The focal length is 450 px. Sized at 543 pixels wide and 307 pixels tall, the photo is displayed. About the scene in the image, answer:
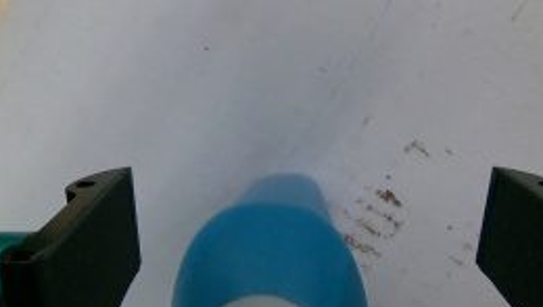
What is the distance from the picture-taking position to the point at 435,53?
10.59 inches

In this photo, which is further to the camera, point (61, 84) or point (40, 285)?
point (61, 84)

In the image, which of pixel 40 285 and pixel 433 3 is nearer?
pixel 40 285

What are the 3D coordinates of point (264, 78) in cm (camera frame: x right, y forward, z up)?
(-0.4, 27.7, 4.5)

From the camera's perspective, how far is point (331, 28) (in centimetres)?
27.4

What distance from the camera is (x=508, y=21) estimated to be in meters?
0.266

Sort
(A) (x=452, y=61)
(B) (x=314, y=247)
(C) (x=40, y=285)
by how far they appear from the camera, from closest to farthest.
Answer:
(C) (x=40, y=285)
(B) (x=314, y=247)
(A) (x=452, y=61)

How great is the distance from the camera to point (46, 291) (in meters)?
0.068

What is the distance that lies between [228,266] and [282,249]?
0.047ft

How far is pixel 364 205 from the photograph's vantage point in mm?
271

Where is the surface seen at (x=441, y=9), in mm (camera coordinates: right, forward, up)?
(99, 269, 83)

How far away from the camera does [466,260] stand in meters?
0.265

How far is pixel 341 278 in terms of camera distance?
10.7cm

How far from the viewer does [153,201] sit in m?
0.281

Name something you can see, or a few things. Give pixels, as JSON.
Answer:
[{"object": "bottle", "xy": [274, 287]}]

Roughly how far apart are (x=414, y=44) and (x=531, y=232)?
0.656 feet

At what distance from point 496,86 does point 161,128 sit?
20.0 cm

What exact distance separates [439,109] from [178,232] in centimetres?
17.4
